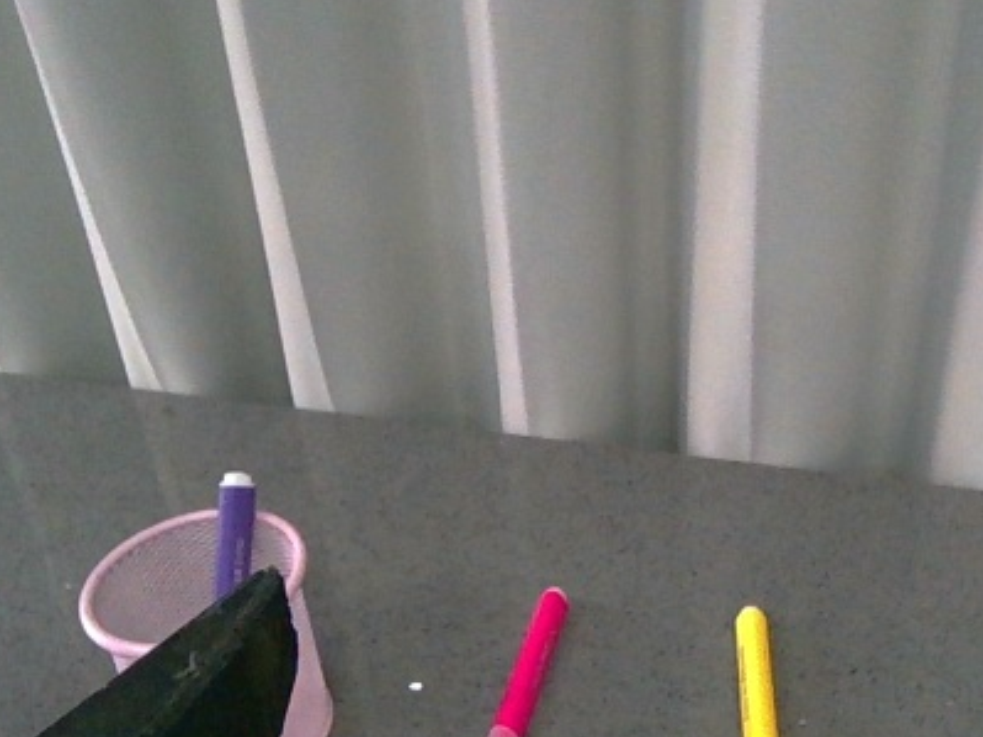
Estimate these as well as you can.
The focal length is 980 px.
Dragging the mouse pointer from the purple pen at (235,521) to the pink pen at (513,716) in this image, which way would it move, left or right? right
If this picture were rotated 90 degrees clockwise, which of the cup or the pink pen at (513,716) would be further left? the pink pen
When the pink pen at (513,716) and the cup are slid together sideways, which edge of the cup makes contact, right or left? right
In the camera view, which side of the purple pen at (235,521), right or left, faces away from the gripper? left
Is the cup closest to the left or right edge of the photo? left
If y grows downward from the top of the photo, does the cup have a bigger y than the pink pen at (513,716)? no
